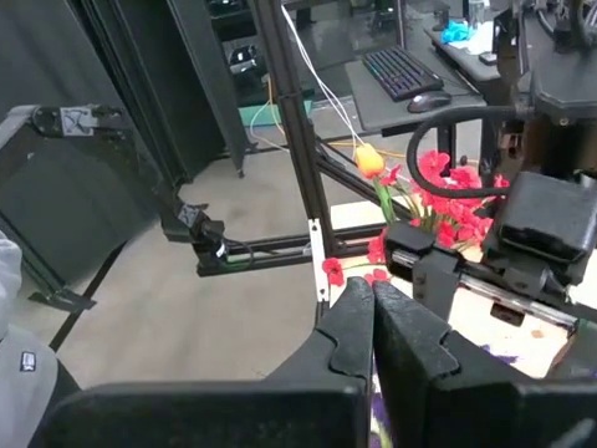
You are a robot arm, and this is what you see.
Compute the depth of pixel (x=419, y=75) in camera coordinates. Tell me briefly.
The depth is 123 centimeters.

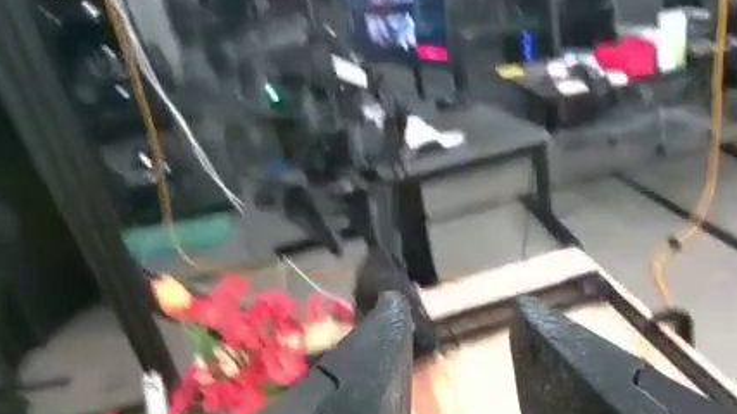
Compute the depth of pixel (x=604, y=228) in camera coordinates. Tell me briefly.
The depth is 276 centimeters.

